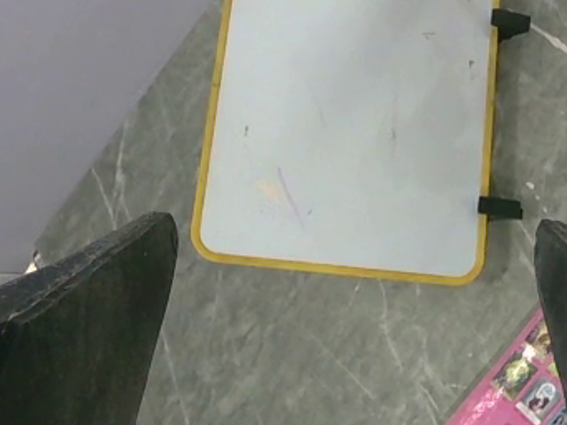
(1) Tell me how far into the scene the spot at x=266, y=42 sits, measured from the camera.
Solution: Roughly 47.9 centimeters from the viewpoint.
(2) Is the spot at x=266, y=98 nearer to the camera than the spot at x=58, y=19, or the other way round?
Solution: The spot at x=266, y=98, I think.
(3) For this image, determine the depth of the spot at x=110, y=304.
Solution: Close to 11.8 centimeters.
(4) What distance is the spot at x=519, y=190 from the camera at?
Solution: I'd say 48.6 centimeters.
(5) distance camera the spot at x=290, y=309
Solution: The camera is 58.3 centimeters from the spot at x=290, y=309.
